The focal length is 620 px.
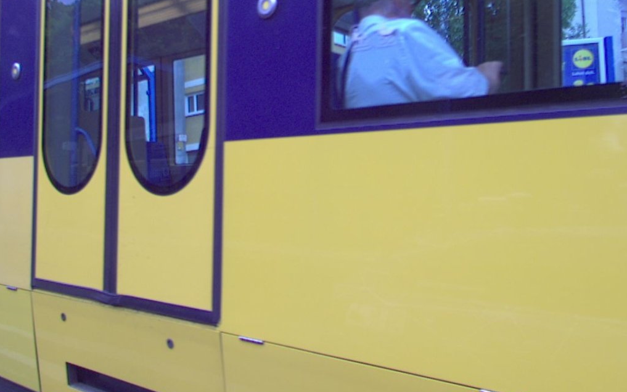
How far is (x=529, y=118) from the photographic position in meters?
1.62

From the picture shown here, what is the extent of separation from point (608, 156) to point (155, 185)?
1.73 metres

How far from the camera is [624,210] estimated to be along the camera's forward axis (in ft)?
4.89

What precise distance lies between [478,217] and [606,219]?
0.33 m

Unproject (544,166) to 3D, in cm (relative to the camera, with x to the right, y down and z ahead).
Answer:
(59, -8, 165)

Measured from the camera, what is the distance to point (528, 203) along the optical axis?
1.68m

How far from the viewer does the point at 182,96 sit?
216cm

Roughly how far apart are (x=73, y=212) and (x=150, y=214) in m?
0.73

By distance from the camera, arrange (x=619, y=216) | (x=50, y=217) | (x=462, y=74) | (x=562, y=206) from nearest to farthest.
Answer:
(x=619, y=216) < (x=562, y=206) < (x=462, y=74) < (x=50, y=217)

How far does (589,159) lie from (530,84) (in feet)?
0.80

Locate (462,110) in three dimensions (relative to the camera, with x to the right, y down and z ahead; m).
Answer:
(0.41, -0.23, 1.73)

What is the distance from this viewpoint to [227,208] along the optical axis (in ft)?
6.85

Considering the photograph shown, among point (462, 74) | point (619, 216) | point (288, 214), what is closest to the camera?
point (619, 216)

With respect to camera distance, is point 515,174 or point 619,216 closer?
point 619,216

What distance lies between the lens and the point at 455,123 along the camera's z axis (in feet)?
5.91

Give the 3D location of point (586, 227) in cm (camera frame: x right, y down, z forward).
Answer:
(67, 7, 157)

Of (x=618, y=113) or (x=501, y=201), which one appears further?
(x=501, y=201)

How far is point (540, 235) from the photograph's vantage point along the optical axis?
1543 millimetres

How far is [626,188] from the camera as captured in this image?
1.49m

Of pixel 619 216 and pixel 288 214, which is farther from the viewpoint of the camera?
pixel 288 214

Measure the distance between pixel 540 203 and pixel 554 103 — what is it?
251 mm

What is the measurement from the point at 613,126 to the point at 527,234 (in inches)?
12.3

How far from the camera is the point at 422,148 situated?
173 centimetres
